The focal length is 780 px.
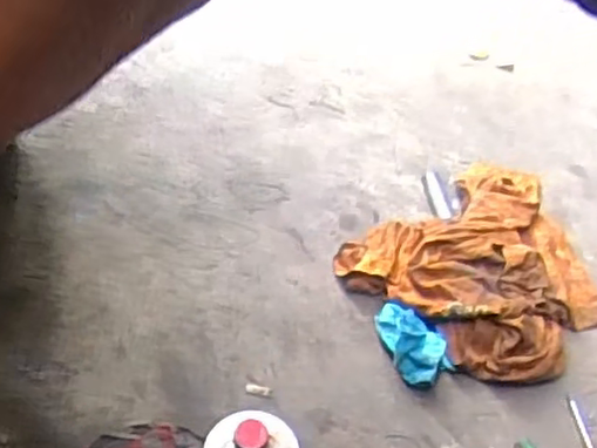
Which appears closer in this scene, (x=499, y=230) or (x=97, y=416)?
(x=97, y=416)

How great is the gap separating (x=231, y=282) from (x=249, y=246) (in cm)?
6.3

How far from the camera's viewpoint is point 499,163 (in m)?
1.21

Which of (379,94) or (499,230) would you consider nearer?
(499,230)

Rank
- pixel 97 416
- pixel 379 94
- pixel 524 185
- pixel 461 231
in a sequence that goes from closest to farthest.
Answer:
1. pixel 97 416
2. pixel 461 231
3. pixel 524 185
4. pixel 379 94

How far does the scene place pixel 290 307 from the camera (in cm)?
102.4

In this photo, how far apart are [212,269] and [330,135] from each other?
0.32 metres

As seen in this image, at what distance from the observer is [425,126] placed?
125.1cm

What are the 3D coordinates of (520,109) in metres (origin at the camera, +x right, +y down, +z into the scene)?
(0.355, -0.183, 1.260)

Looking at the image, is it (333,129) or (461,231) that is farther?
(333,129)

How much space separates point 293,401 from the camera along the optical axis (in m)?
0.93

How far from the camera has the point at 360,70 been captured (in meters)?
1.32

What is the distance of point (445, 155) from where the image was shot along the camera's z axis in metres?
1.22

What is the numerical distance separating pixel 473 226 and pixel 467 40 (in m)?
0.42

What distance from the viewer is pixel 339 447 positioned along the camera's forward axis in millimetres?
897

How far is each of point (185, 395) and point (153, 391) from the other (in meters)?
0.04

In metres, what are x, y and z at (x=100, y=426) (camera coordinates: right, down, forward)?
(-0.231, 0.236, 0.912)

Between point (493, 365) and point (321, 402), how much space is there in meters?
0.21

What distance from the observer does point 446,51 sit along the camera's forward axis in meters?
1.33

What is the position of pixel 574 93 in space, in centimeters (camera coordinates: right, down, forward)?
(44.7, -21.2, 127.7)

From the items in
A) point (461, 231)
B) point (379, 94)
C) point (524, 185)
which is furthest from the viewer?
point (379, 94)

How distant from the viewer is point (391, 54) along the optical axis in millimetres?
1305

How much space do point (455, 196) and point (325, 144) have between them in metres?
0.22
